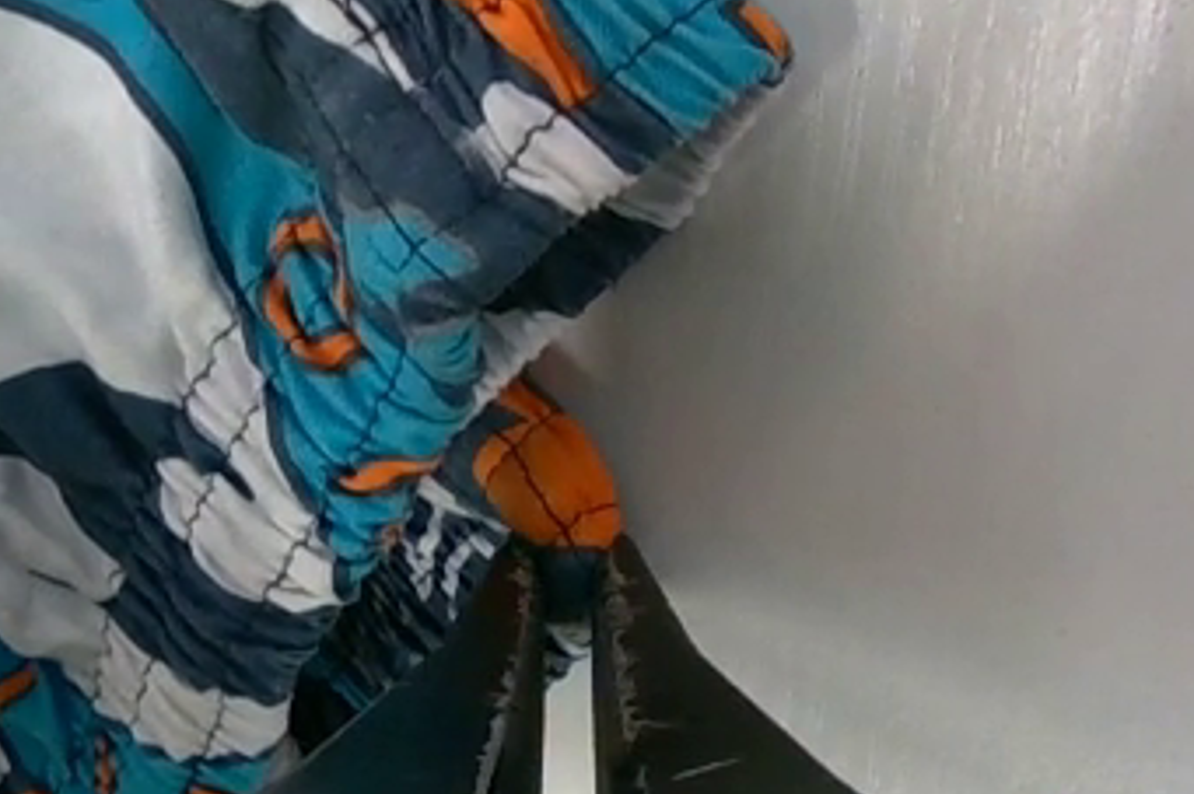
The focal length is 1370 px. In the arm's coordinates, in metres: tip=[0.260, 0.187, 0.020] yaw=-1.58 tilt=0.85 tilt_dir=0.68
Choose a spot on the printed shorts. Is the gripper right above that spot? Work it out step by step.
Printed shorts: pixel (71, 229)
Spot straight below the gripper: (578, 613)
Offset right in the image: about -0.048 m
Offset up in the image: about 0.042 m
Image right, in the arm's axes = (cos(yaw), sin(yaw)) = (cos(-1.58), sin(-1.58)) = (-0.009, -1.000)
Image up, in the arm's axes = (-sin(yaw), cos(yaw)) = (1.000, -0.009)
Move = offset right * image right + offset up * image up = -0.048 * (-0.009, -1.000) + 0.042 * (1.000, -0.009) = (0.042, 0.048) m
New position = tip + move = (0.260, 0.187) + (0.042, 0.048) = (0.302, 0.235) m
Length of the move = sqrt(0.042^2 + 0.048^2) = 0.064 m
Lined up (within 0.02 m)? 0.064 >= 0.02, so no
